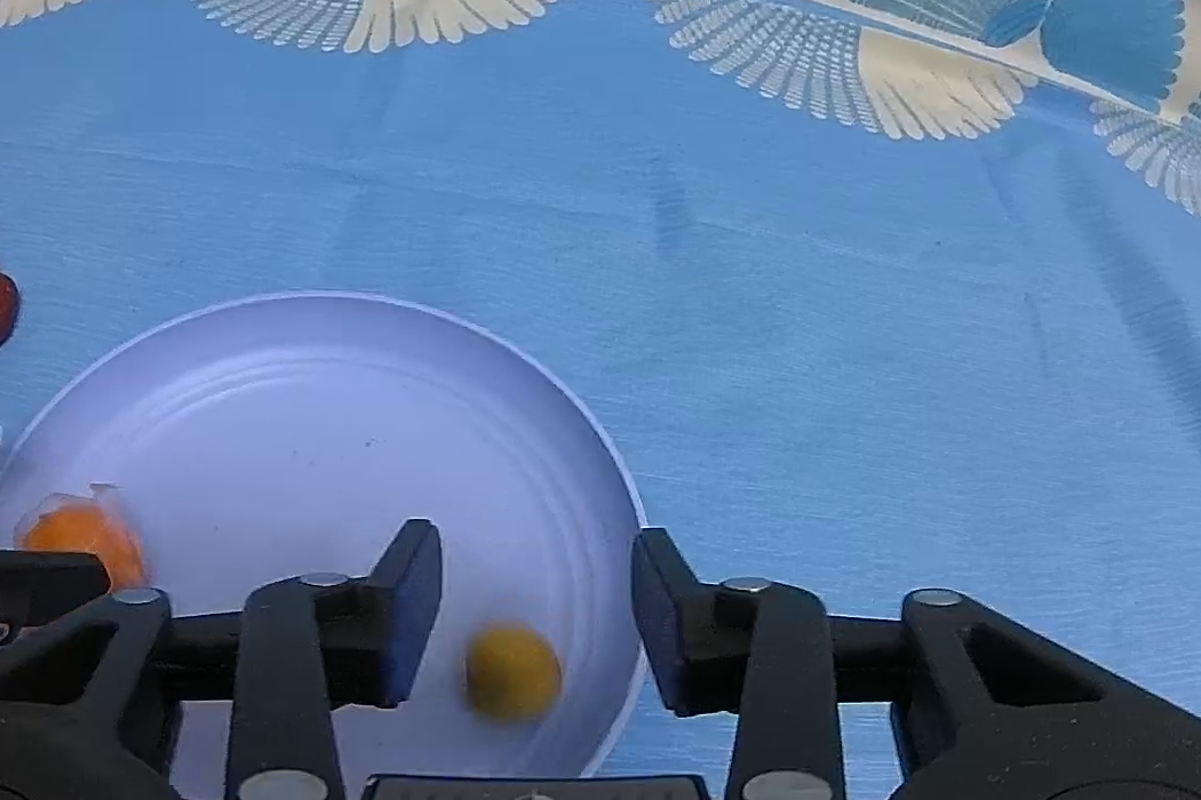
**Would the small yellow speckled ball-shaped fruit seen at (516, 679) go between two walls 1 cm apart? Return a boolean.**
false

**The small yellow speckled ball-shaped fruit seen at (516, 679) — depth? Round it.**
About 21 cm from the camera.

